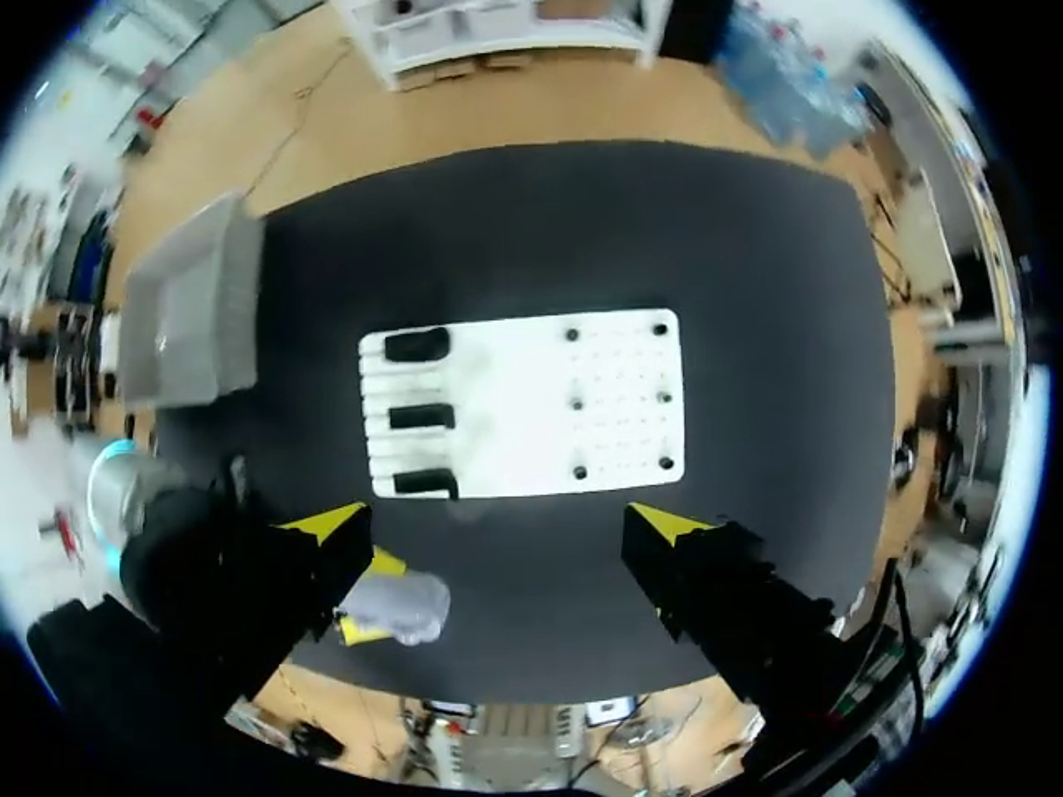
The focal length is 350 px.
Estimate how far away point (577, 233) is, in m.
0.304
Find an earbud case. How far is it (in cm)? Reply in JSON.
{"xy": [402, 610], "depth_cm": 11.9}
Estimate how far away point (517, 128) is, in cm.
106.0
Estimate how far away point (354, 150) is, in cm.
113.0
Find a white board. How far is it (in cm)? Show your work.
Position in the image: (532, 417)
Opposite edges: (516, 317), (530, 495)
Size in pixels = √((530 − 516)² + (495 − 317)²) = 179 px
Real size ≈ 15.8 cm
Depth = focal length × real size / size in pixels = 350 × 15.8 / 179 = 30.9 cm
